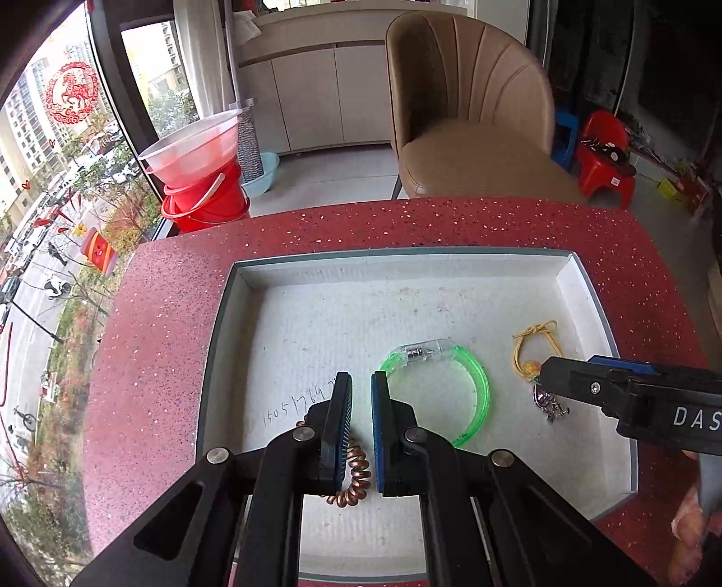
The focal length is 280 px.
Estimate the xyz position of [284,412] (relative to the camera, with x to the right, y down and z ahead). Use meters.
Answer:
(-0.053, 0.069, 0.171)

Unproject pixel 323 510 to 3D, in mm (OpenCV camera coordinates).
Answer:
(-25, 125, 138)

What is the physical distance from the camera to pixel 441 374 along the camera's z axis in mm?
179

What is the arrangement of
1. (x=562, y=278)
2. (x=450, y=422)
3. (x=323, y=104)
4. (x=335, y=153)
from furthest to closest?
(x=335, y=153) > (x=323, y=104) > (x=562, y=278) > (x=450, y=422)

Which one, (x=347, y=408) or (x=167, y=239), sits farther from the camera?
(x=167, y=239)

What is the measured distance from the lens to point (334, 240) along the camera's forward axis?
255 mm

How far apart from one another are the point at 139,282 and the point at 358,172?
1.217m

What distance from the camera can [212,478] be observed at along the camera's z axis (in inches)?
2.03

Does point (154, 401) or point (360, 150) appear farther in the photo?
point (360, 150)

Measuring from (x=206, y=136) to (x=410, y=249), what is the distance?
774 mm

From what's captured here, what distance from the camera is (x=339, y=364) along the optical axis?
18.8 cm

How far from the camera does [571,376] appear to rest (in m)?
0.102

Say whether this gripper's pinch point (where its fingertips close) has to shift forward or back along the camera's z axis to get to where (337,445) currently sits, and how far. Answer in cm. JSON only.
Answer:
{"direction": "back", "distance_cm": 5.9}

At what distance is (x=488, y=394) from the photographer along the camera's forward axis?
0.520 ft

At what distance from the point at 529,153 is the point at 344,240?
2.241ft

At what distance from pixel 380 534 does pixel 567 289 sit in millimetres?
243

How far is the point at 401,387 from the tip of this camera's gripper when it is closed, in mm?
55

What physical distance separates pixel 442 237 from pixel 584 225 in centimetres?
21.1

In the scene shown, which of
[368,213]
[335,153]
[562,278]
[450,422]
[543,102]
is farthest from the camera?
[335,153]

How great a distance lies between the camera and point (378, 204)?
11.11 inches

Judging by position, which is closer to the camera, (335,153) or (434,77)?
(434,77)

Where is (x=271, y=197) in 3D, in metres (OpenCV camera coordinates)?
(-0.438, -0.522, 1.190)

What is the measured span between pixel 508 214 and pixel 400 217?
124mm

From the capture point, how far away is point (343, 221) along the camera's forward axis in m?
0.269

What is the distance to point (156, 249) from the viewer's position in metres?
0.274

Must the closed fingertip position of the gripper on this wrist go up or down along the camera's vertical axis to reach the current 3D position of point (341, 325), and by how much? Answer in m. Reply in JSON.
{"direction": "up", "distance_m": 0.022}

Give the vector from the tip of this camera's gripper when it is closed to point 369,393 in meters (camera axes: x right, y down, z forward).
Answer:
(0.004, 0.021, 0.045)
